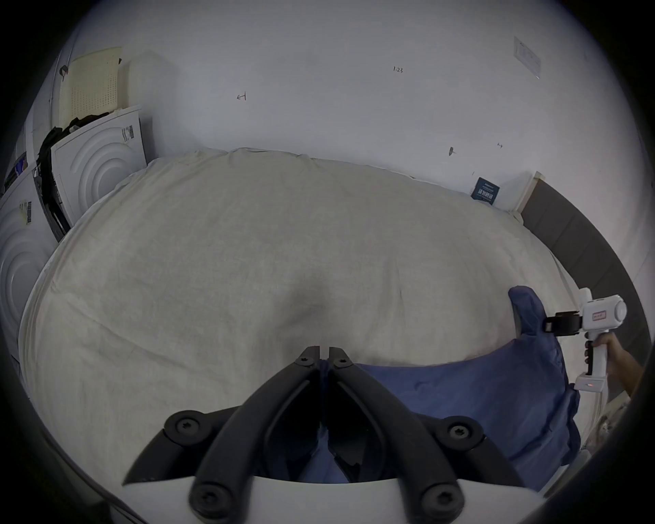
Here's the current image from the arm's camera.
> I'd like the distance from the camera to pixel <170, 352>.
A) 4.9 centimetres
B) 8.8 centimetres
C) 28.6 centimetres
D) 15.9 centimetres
D
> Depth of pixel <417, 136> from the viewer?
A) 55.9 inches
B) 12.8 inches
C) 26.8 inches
C
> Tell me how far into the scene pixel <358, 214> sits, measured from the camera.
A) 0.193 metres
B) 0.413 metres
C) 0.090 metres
B
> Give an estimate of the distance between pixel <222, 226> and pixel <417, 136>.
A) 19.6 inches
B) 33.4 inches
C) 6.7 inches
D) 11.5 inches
B
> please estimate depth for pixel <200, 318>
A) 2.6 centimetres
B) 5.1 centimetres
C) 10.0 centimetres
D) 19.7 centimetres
D
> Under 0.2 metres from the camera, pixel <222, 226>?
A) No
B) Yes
A
